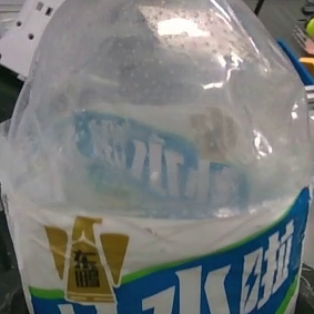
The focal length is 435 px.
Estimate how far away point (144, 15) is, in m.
0.082
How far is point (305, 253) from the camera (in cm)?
60.8
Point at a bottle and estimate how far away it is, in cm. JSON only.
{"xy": [166, 256], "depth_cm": 7.7}
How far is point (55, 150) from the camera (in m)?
0.079
